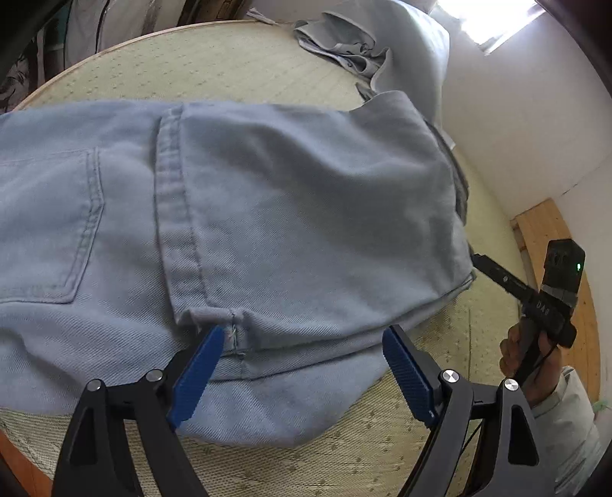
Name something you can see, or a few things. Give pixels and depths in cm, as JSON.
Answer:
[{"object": "folded light-blue jeans", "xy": [249, 214], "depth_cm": 15.2}]

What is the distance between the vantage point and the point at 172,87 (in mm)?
189

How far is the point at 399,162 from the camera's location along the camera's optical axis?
0.182 metres

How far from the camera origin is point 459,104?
832 millimetres

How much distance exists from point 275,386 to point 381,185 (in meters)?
0.162

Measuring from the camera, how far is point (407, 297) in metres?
0.177

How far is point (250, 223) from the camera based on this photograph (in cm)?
15.0

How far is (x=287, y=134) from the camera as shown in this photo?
0.165m

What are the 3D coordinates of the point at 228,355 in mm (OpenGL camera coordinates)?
(-41, -51, -119)

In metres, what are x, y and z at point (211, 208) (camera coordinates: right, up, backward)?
(-0.058, 0.035, -0.141)

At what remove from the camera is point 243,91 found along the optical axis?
0.242 meters

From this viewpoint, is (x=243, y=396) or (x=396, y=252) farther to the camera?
(x=396, y=252)

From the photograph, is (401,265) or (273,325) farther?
(401,265)

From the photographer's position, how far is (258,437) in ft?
0.345

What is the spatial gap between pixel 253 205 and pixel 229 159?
4.3cm

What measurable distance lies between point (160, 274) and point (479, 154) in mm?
1568

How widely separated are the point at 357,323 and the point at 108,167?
0.224 m

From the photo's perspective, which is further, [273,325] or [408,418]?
[408,418]
